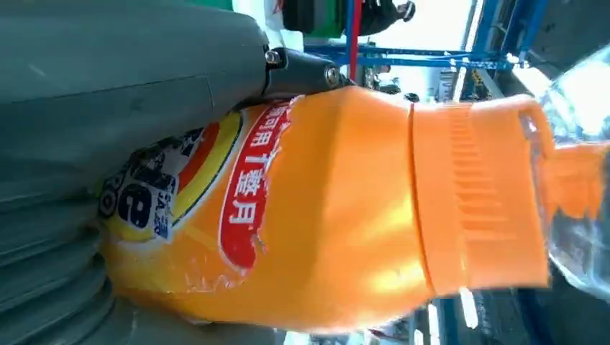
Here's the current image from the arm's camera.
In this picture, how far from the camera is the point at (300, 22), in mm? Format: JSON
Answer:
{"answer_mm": 932}
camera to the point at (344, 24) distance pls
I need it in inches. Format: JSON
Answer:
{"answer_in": 86.6}
